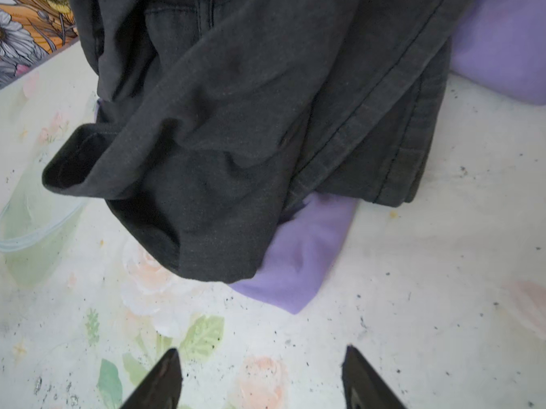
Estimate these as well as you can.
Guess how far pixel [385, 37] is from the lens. Approximately 14.9 centimeters
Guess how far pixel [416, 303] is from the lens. Approximately 16.7 centimeters
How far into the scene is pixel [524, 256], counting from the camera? Approximately 15.2 centimeters
